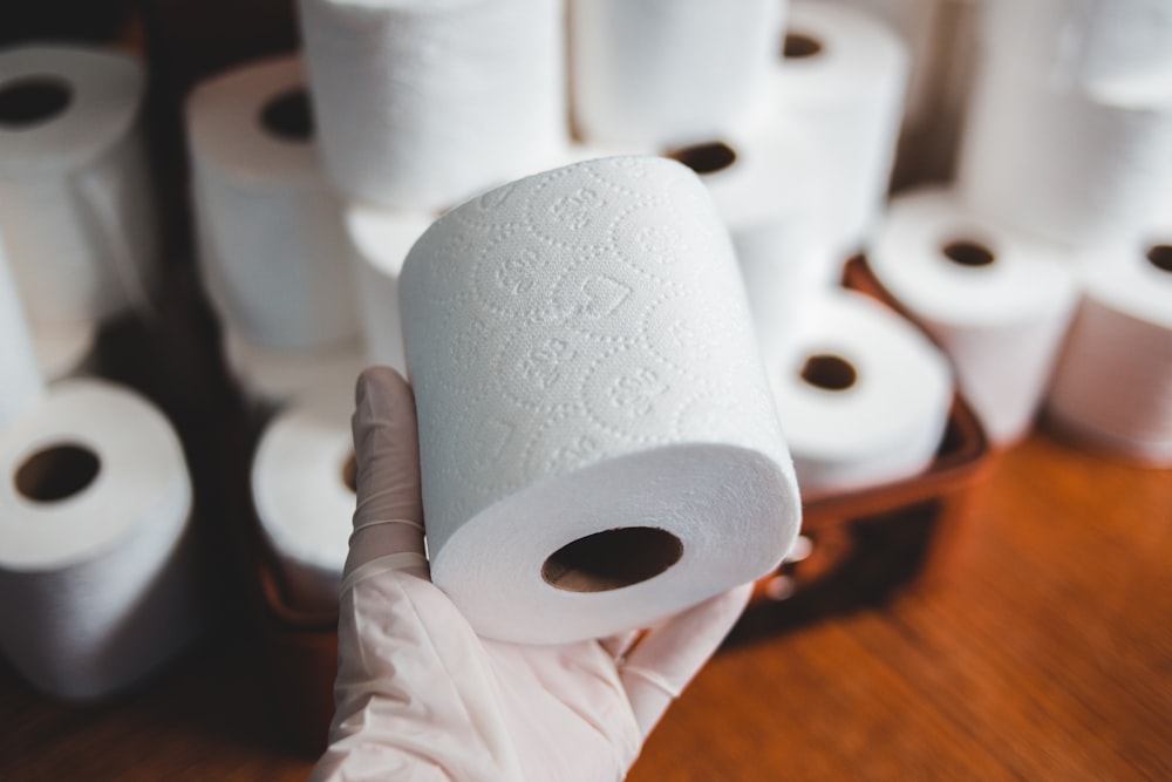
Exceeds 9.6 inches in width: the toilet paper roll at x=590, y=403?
No.
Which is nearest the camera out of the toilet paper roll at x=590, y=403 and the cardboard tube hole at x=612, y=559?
The toilet paper roll.
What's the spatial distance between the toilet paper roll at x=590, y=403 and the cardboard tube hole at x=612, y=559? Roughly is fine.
9 centimeters.
